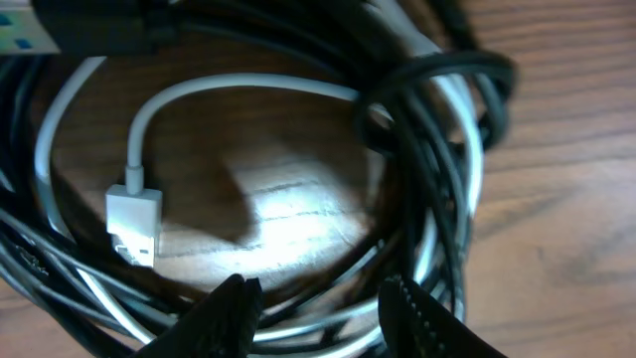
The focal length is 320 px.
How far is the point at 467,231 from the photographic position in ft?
0.304

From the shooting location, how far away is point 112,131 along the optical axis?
0.086 meters

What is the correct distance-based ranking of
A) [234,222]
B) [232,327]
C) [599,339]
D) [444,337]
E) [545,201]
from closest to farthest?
[444,337]
[232,327]
[234,222]
[545,201]
[599,339]

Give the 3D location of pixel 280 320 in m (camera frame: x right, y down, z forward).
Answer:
(-0.015, 0.054, 0.124)

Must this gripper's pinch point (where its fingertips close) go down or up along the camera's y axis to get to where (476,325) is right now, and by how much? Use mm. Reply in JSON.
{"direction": "down", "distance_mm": 36}

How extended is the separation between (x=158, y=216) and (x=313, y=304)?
66mm

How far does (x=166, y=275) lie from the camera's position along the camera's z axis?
10.8cm

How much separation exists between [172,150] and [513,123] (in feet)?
0.356

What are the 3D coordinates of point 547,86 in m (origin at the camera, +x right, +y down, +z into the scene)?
(0.074, -0.030, 0.104)

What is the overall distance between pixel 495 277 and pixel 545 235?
0.027m

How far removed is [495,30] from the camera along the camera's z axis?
9.3 centimetres

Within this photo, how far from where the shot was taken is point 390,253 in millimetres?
118

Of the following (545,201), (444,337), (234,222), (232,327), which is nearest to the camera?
(444,337)

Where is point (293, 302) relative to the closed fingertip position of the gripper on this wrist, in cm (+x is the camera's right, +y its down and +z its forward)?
(-0.9, 1.3, 2.7)

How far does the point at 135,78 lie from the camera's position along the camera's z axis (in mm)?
81

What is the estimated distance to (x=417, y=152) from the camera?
0.079m

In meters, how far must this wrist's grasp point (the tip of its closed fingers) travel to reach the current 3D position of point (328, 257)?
0.023

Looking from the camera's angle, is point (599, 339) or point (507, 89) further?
point (599, 339)

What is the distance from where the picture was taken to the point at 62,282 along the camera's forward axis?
3.70 inches

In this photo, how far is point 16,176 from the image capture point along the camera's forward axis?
8.0 centimetres

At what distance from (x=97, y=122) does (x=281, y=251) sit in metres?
0.067

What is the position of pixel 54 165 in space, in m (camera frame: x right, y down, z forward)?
(-0.072, -0.004, 0.087)

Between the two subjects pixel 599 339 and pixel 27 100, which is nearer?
pixel 27 100

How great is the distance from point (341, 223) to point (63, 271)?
0.082 m

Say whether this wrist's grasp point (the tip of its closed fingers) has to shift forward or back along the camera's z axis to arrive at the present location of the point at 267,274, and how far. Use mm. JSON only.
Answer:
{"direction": "forward", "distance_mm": 21}

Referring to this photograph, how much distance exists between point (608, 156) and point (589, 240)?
0.135 feet

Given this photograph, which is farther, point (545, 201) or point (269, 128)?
point (545, 201)
